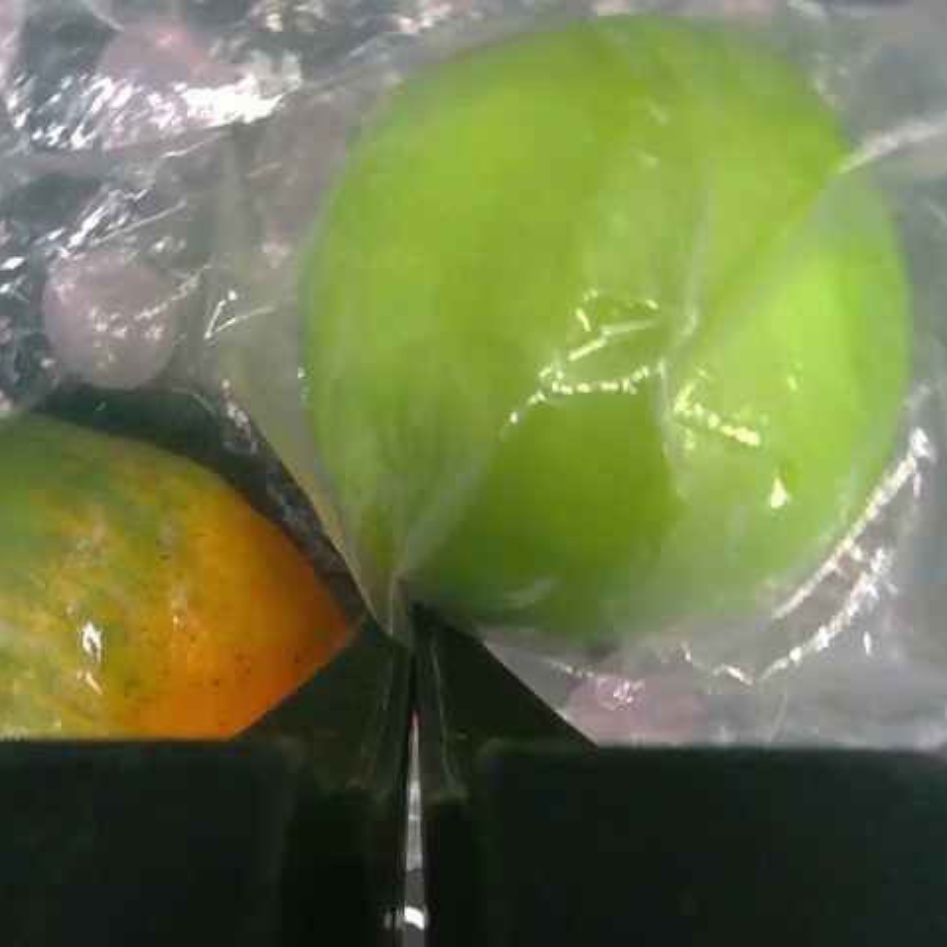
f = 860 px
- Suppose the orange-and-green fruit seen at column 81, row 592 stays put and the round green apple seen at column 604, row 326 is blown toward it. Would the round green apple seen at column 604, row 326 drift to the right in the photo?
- No.
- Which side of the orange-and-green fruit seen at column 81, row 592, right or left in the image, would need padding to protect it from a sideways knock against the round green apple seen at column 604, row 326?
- Right.
